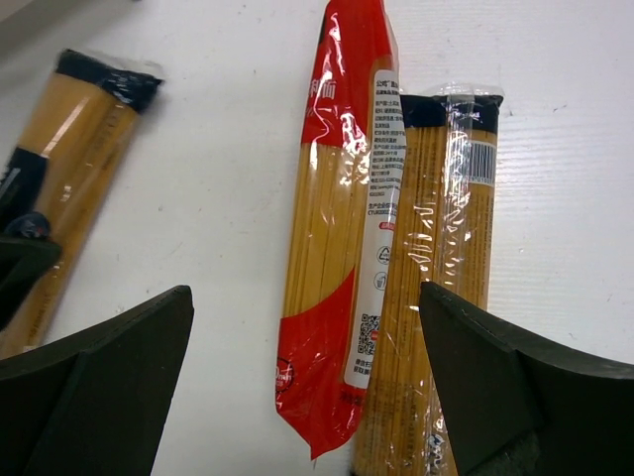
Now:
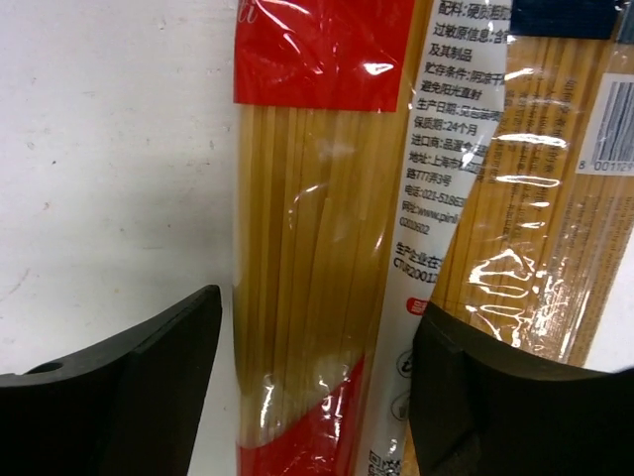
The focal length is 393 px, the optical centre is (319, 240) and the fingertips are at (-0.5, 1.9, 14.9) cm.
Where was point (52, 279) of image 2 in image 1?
[191, 248]
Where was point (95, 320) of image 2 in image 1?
[206, 273]
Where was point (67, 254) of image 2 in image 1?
[202, 235]
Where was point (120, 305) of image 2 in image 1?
[220, 264]
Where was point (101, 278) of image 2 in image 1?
[215, 248]
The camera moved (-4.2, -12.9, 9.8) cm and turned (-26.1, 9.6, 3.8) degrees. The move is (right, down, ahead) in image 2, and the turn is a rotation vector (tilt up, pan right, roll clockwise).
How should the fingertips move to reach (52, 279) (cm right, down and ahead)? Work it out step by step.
In image 1: (191, 248)
Lens distortion: small
With the camera's turn undone = (191, 248) rotated by (26.1, -9.6, -3.8) degrees = (89, 63)
Disparity in y = 63 − 279 = -216 px
Pixels from centre = 63 − 240 = -177 px
Depth = (focal length × move down − pixels from centre × move ahead) / disparity = (393 × (-12.9) − (-177) × 9.8) / (-216) = (-5069.7 − (-1734.6)) / (-216) = -3335.1 / (-216) = 15.4 cm
Right of the camera = (x − centre x) × depth / focal length = (52 − 319) × 15.4 / 393 = -10.5 cm
Down from the camera = (y − centre y) × depth / focal length = (279 − 240) × 15.4 / 393 = 1.5 cm
From the fingertips = (right, down, depth) − fingertips = (-10.5, 1.5, 15.4) − (-0.5, 1.9, 14.9) = (-10.0, -0.4, 0.5) cm
Between the fingers? no
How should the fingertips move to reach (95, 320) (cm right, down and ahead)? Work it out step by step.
In image 1: (206, 273)
Lens distortion: small
With the camera's turn undone = (206, 273) rotated by (26.1, -9.6, -3.8) degrees = (115, 94)
Disparity in y = 94 − 320 = -226 px
Pixels from centre = 94 − 240 = -146 px
Depth = (focal length × move down − pixels from centre × move ahead) / disparity = (393 × (-12.9) − (-146) × 9.8) / (-226) = (-5069.7 − (-1430.8)) / (-226) = -3638.9 / (-226) = 16.1 cm
Right of the camera = (x − centre x) × depth / focal length = (95 − 319) × 16.1 / 393 = -9.2 cm
Down from the camera = (y − centre y) × depth / focal length = (320 − 240) × 16.1 / 393 = 3.3 cm
From the fingertips = (right, down, depth) − fingertips = (-9.2, 3.3, 16.1) − (-0.5, 1.9, 14.9) = (-8.7, 1.4, 1.2) cm
Between the fingers? no
